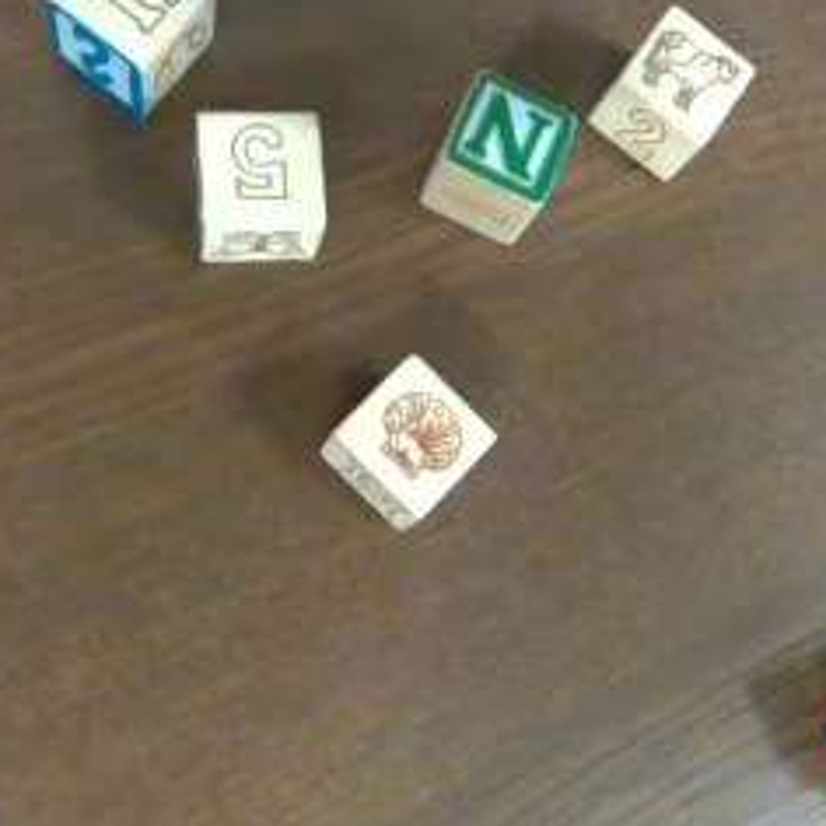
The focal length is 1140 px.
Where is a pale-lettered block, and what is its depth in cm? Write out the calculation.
Location: (411, 442)
Endpoints: (365, 400), (454, 489)
Apparent size = sqrt((454 - 365)^2 + (489 - 400)^2) = 126 px
Real size ≈ 3.1 cm
Depth = focal length * real size / apparent size = 1140 * 3.1 / 126 = 28.0 cm
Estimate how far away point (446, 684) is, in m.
0.30
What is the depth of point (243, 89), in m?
0.32
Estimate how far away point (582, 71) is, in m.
0.34
